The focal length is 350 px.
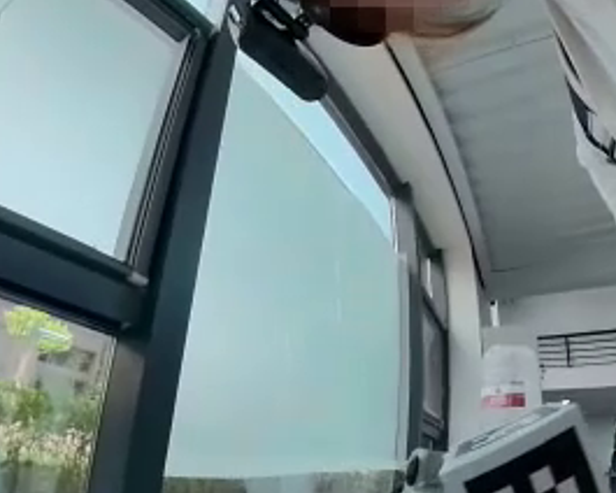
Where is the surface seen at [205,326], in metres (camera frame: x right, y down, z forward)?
(-0.224, 0.175, 0.745)

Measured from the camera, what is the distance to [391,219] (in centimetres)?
243.7

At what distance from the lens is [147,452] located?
427 mm

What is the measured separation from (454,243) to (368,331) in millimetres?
1843

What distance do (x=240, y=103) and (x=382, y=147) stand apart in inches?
54.60

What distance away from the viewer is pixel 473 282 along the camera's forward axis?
115.29 inches

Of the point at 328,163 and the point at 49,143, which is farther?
the point at 328,163

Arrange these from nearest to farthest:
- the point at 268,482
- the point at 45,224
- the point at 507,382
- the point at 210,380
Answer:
the point at 45,224
the point at 210,380
the point at 268,482
the point at 507,382

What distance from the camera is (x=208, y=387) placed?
0.705m

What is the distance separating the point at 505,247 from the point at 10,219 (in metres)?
3.991

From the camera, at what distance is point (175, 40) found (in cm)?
91.8

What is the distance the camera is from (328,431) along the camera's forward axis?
1.116 metres

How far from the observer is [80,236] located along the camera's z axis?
52.5cm

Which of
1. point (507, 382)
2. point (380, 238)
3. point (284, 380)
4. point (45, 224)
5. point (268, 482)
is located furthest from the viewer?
point (380, 238)

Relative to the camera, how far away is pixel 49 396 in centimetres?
42.8

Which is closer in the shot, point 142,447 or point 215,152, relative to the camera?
point 142,447

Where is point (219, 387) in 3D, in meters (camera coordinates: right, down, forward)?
(-0.192, 0.318, 0.736)

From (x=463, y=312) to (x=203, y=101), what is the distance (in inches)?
104.08

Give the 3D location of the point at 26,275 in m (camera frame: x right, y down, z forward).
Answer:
(-0.395, 0.021, 0.399)

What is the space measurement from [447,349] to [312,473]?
6.738ft

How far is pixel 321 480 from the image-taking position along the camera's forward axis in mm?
1024

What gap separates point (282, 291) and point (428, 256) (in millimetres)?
2338

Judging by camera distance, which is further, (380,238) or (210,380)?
(380,238)
